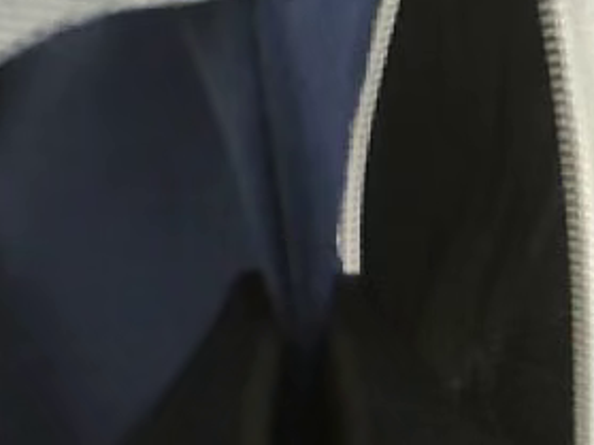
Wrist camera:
Let me know whether pixel (279, 154) is farther from the camera than 20 cm. No.
If I'm looking through this camera, how far away is pixel (363, 345)? Reply in plain English. The z-distance from the camera to pixel (363, 345) is 10.1 cm.
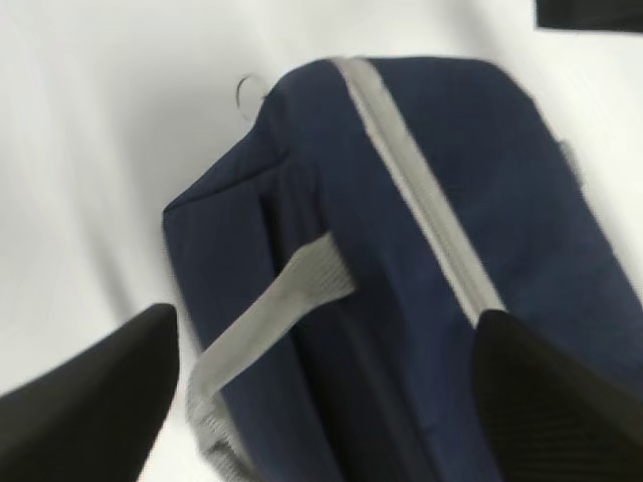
Let me know whether pixel (615, 159) is farther from the camera than 60 cm. No.
If I'm looking through this camera, how far away is pixel (36, 217)? Reply in plain English. The z-distance from the camera to pixel (36, 217) is 31.1 cm.
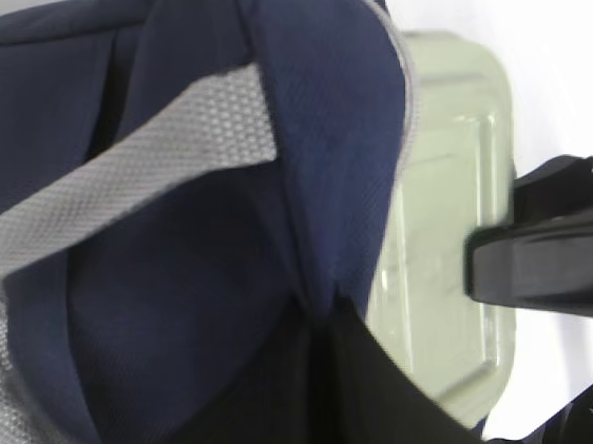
Let me know whether pixel (341, 398) is farther from the camera than 4 cm. Yes.
If I'm looking through this camera, how far away is pixel (552, 63)? Reply in plain English. The z-distance from the camera to pixel (552, 63) is 48.7 cm.
